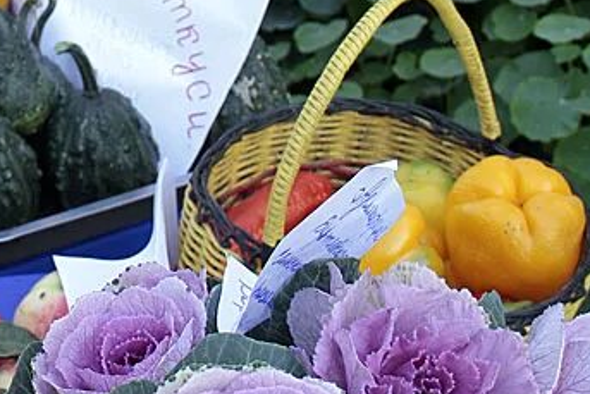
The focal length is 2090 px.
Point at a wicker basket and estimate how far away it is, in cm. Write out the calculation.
Location: (346, 153)
Endpoints: (191, 181), (501, 126)
Apparent size = sqrt((501 - 191)^2 + (181 - 126)^2) = 315 px
Real size ≈ 24.3 cm
Distance from the camera = focal length * real size / apparent size = 2090 * 24.3 / 315 = 161.2 cm
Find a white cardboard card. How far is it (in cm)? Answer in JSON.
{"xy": [152, 12], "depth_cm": 178.3}
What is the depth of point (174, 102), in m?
1.775
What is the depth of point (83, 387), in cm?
114.4
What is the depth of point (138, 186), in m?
1.771
